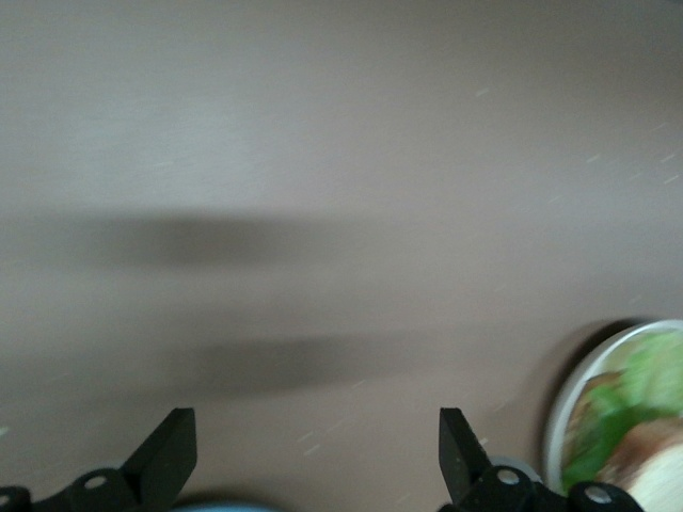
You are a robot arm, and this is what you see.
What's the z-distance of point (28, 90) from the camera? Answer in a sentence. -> Point (28, 90) sits about 20.5 cm away.
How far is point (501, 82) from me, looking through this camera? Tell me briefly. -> About 28.7 cm from the camera.
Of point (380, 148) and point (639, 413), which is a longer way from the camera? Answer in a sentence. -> Point (639, 413) is further.
